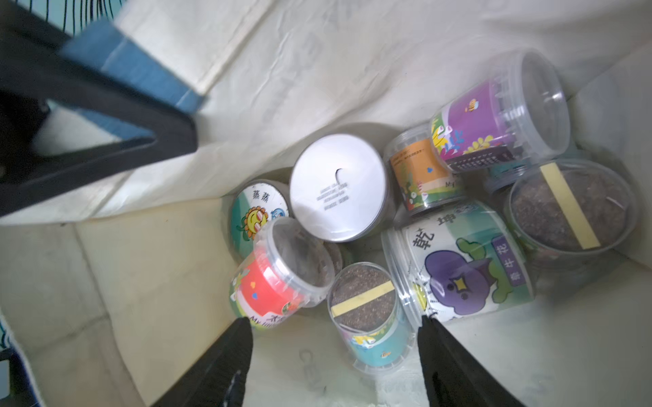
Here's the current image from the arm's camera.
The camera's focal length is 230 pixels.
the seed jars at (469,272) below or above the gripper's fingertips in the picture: above
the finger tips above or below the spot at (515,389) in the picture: above
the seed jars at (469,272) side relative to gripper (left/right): right
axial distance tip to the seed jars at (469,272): 6 centimetres
